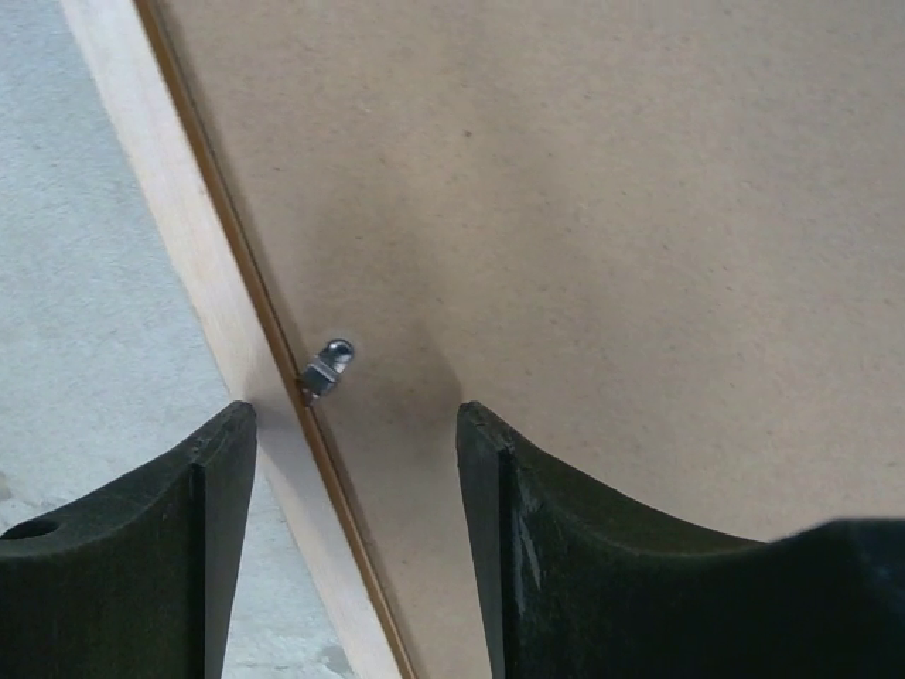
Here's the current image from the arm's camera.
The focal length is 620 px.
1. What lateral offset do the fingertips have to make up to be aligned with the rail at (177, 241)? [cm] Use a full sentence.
The TCP must translate sideways to align with the rail at (177, 241), by 4.0 cm left.
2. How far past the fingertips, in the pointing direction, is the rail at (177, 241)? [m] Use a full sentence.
The gripper's remaining advance to be level with the rail at (177, 241) is 0.023 m.
